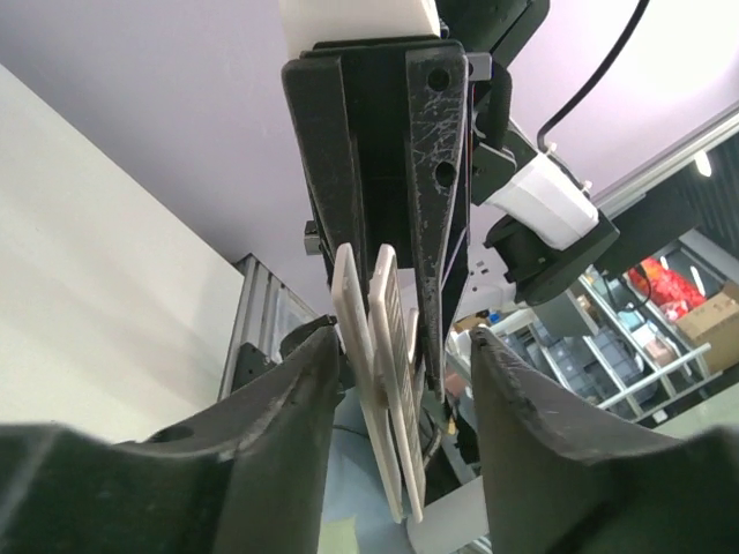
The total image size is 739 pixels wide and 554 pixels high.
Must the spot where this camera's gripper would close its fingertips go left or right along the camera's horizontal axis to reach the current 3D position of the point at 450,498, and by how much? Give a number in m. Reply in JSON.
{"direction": "right", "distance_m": 0.107}

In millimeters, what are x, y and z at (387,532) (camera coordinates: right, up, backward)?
(25, -349, -673)

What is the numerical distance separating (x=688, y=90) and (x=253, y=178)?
2.256ft

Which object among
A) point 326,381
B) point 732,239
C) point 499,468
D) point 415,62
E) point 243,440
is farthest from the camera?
point 732,239

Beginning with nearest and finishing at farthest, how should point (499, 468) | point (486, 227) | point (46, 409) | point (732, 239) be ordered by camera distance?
point (499, 468), point (46, 409), point (486, 227), point (732, 239)

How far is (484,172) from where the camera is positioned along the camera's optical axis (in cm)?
30.8

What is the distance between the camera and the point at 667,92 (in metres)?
0.728

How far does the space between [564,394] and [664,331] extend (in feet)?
14.486

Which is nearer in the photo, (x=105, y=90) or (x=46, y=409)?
(x=46, y=409)

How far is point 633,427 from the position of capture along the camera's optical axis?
2.79 inches

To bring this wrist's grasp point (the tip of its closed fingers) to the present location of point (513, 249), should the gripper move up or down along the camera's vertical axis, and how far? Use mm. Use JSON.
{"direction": "up", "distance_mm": 48}

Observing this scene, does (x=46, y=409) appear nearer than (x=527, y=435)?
No

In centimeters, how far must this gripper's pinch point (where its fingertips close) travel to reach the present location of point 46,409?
36.7

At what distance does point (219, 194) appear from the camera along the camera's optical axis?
30.75 inches

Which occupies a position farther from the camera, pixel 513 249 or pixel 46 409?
pixel 513 249

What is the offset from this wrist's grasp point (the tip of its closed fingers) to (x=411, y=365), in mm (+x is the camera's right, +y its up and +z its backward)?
(4, -11, -15)

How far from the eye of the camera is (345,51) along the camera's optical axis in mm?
178

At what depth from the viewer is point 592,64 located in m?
0.702

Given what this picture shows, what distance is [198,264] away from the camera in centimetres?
69.5

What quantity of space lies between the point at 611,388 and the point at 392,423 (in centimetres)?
434.8

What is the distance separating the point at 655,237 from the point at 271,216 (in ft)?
2.377

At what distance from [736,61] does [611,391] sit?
12.232 feet

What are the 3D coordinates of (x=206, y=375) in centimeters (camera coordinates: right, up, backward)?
(-18.1, -11.1, -57.0)

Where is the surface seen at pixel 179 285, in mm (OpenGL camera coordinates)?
(-232, -11, -630)

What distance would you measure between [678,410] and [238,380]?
167.62 inches

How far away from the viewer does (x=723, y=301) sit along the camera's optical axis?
3.671 m

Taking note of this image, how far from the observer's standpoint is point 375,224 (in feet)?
0.682
